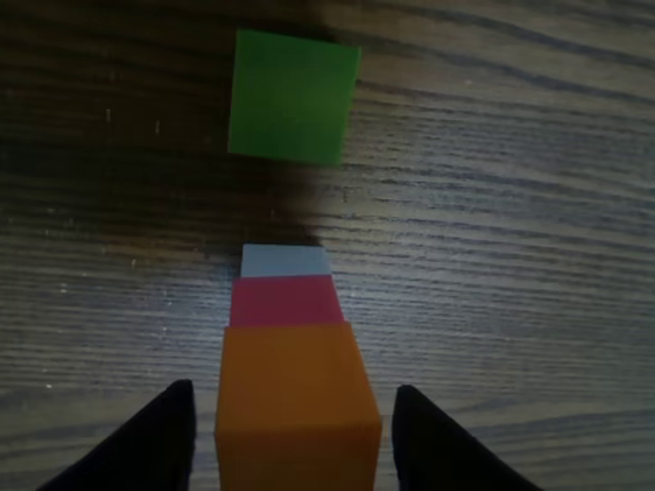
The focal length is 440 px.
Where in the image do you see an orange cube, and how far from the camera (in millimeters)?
[298,408], 72 millimeters

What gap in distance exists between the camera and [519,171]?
0.460 ft

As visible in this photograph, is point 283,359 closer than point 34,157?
Yes

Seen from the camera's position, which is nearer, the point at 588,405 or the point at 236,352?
the point at 236,352

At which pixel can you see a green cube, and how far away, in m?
(294, 97), 0.095 m

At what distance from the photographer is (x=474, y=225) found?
0.146 meters

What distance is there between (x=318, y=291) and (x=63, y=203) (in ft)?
0.260

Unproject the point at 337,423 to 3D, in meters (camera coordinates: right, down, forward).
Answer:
(0.002, 0.028, 0.070)

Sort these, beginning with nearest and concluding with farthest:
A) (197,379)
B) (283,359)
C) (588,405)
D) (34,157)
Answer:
(283,359) → (34,157) → (197,379) → (588,405)

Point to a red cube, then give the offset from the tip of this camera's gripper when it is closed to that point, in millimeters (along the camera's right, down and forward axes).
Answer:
[285,300], offset (-2, -23, 7)

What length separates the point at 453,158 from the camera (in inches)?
5.32

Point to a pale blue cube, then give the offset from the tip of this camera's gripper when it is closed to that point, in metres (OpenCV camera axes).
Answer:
[285, 262], offset (-0.004, -0.031, 0.033)

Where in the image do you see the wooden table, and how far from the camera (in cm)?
(571, 246), 15.5 cm

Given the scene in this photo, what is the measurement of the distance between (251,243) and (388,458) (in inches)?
4.60

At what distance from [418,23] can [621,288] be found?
0.395 ft

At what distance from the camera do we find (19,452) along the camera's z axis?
0.160m

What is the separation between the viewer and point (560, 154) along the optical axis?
0.140 meters

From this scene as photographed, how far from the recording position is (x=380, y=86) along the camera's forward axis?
123 millimetres

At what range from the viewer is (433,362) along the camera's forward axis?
0.555 ft

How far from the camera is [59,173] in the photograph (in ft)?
0.388

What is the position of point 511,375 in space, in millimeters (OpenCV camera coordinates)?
(71, 51, 178)

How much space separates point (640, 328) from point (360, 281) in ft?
0.370
